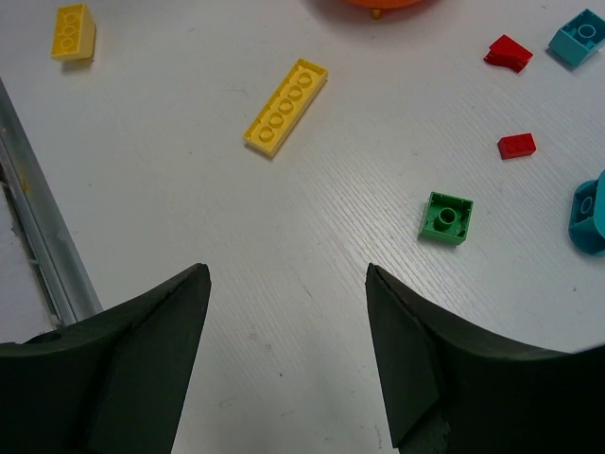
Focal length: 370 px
If you sort the green brick at <446, 219> and the yellow lego brick at <303, 82> by x ascending, which is at index 0, the yellow lego brick at <303, 82> or the green brick at <446, 219>?
the yellow lego brick
If x-coordinates increased from the right edge toward the left edge, would the green brick at <446, 219> have a lower x-coordinate than the yellow lego brick at <303, 82>?
yes
